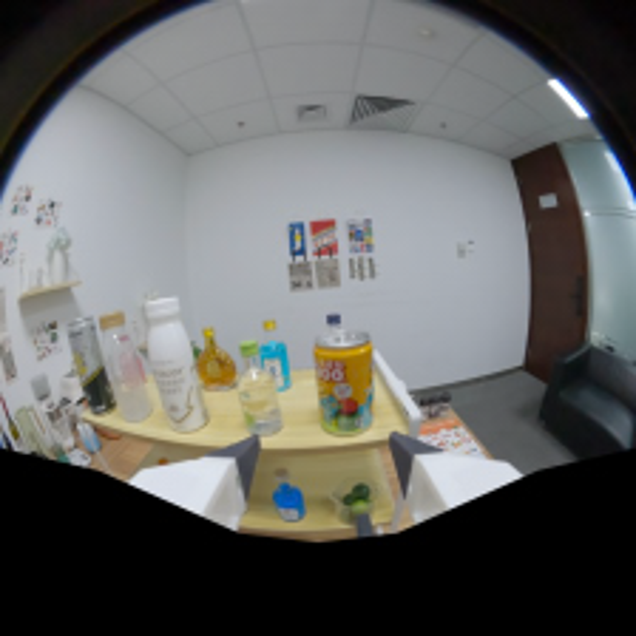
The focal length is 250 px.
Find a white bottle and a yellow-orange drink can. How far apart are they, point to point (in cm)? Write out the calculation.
White bottle: at (171, 359), depth ≈ 21.7 cm
Yellow-orange drink can: at (342, 359), depth ≈ 20.5 cm
Gap in the image plane ≈ 16.8 cm
Depth gap = 21.7 − 20.5 = 1.2 cm
Distance = √(gap in the image plane² + depth gap²) = √(16.8² + 1.2²) = 16.8 cm
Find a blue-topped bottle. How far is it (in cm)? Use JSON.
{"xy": [273, 359], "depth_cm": 32.1}
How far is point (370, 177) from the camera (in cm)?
183.3
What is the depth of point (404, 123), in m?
1.56
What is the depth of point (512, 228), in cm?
188.8
